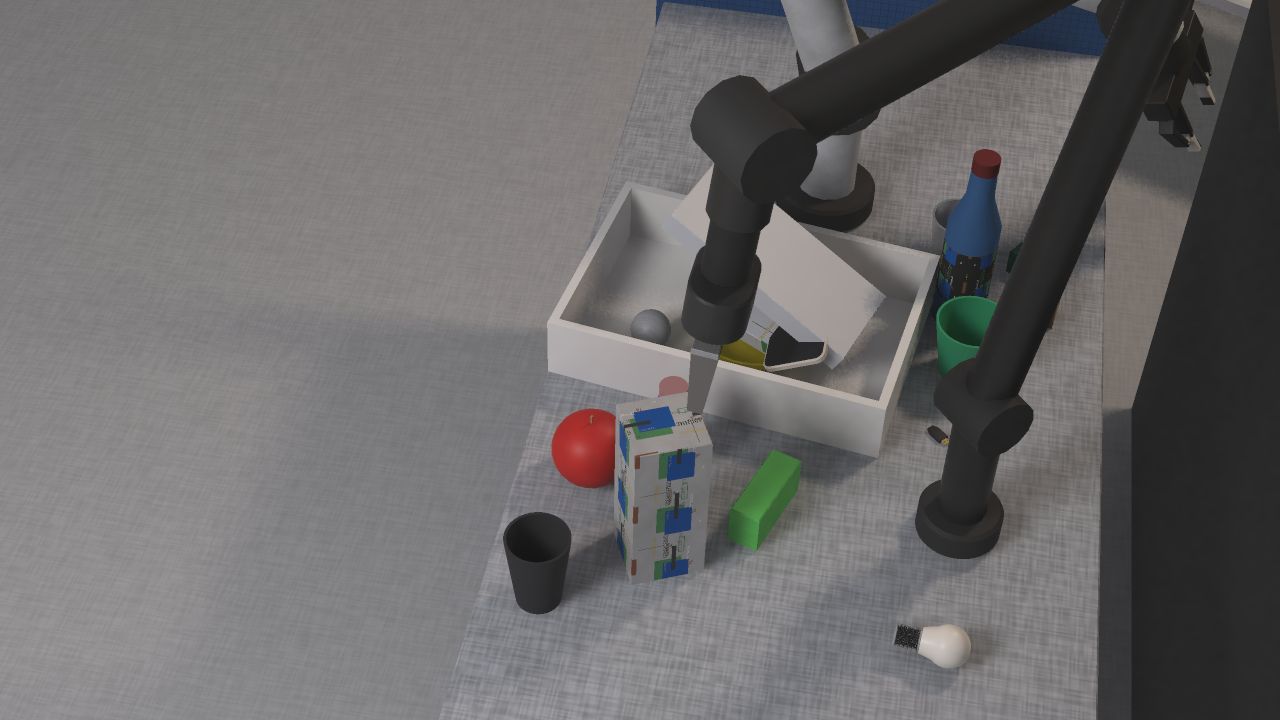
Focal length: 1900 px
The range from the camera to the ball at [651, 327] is 211 cm.
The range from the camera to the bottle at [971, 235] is 208 cm.
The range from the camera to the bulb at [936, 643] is 182 cm.
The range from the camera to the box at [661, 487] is 181 cm.
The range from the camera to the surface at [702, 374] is 154 cm.
